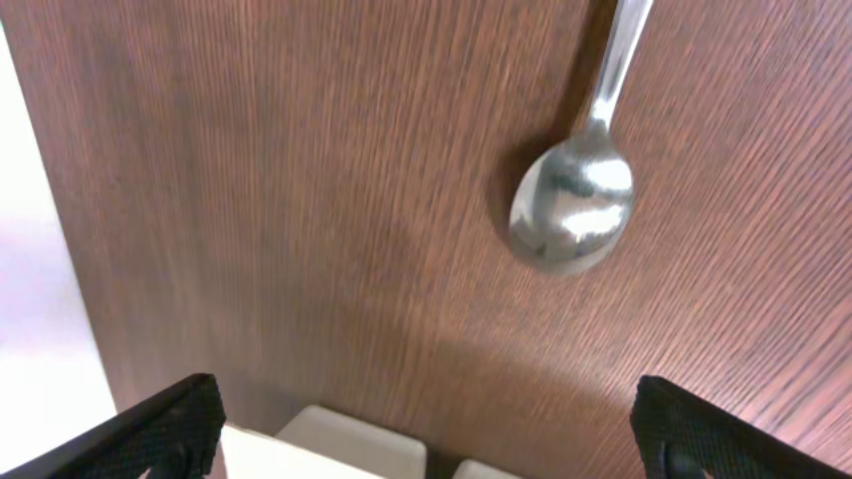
If the image is revealed gradually from the bottom up, which of the shiny metal utensil seen at x=573, y=205 or the metal handle seen at x=629, y=40 appears first? Format: JSON
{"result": "the shiny metal utensil"}

If this photo were flipped top-to-bottom, on which side of centre would the metal handle seen at x=629, y=40 be: right or left? Format: JSON
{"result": "right"}

